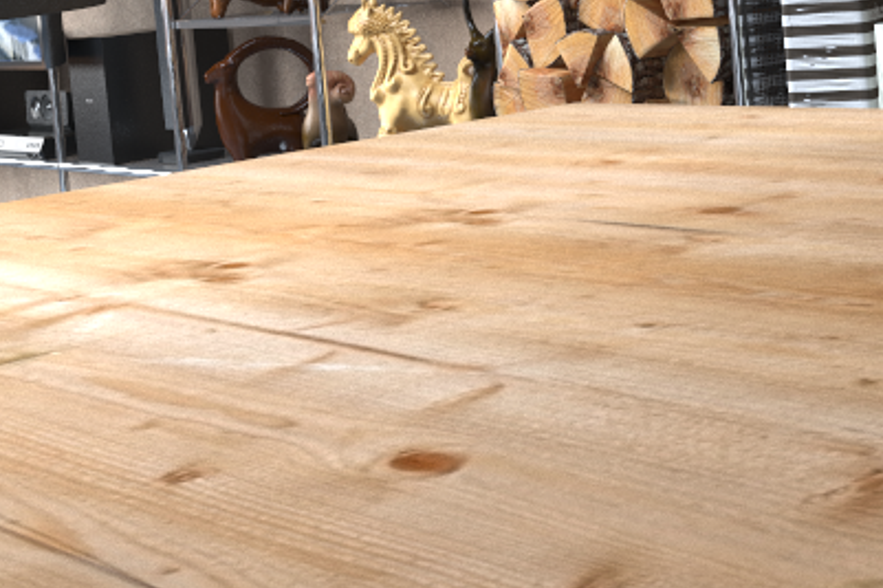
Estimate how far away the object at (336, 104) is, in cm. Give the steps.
Endpoints: (335, 70), (335, 142)
Actual size ~ 15.0 cm
Apparent size = 142 - 70 = 72 px
Focal length ~ 1950 px
Depth = focal length * actual size / apparent size = 1950 * 15.0 / 72 = 406.2 cm
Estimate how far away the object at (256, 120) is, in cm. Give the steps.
Endpoints: (258, 36), (258, 156)
Actual size ~ 25.9 cm
Apparent size = 156 - 36 = 120 px
Depth = focal length * actual size / apparent size = 1950 * 25.9 / 120 = 420.9 cm
